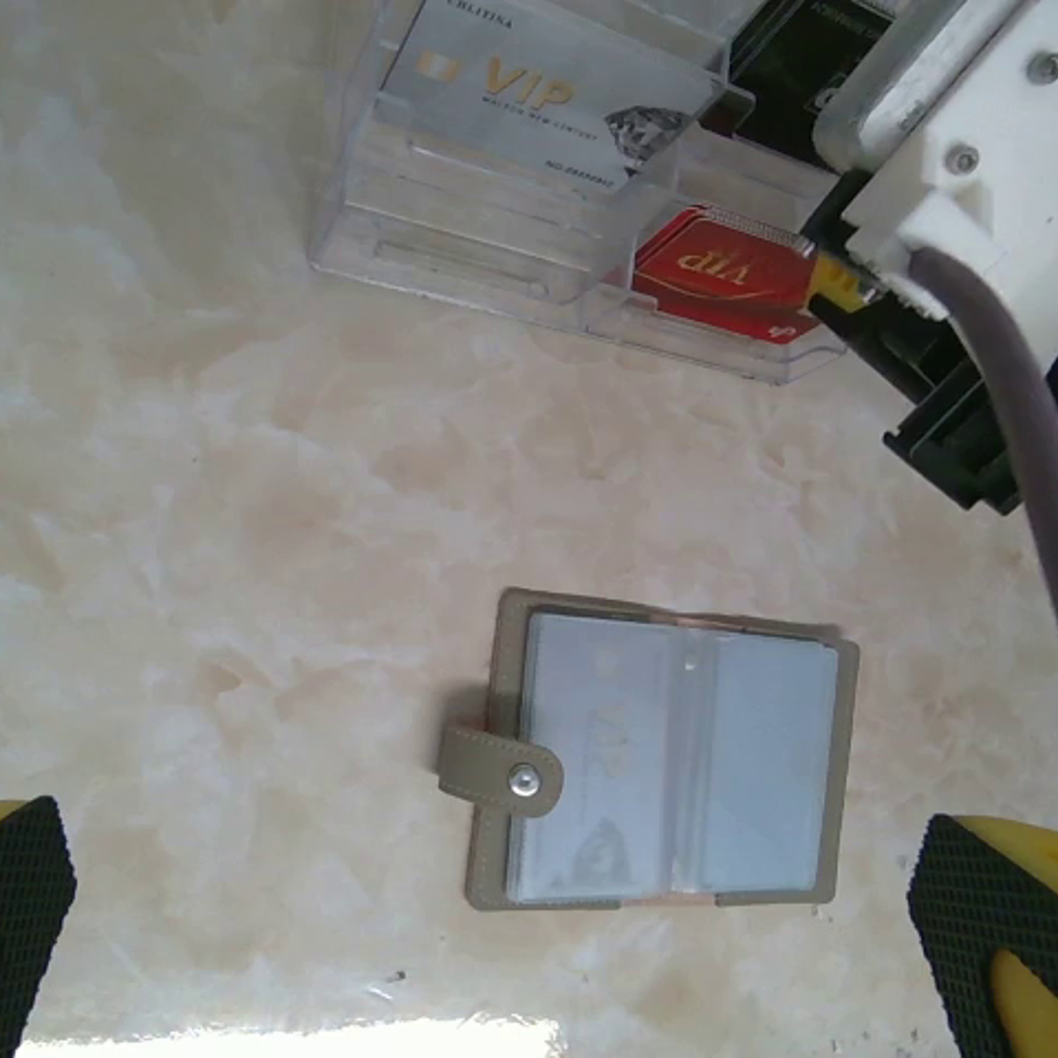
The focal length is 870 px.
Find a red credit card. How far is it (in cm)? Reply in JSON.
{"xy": [724, 276], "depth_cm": 30.2}
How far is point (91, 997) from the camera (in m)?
0.23
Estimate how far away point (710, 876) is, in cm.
31.7
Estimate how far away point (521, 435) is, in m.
0.30
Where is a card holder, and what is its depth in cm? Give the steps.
Position in the image: (660, 754)
Edge pixels: (628, 902), (659, 608)
Apparent size = √((659 - 628)² + (902 - 608)²) = 296 px
Actual size ≈ 10.4 cm
Distance = focal length · actual size / apparent size = 870 · 10.4 / 296 = 30.6 cm
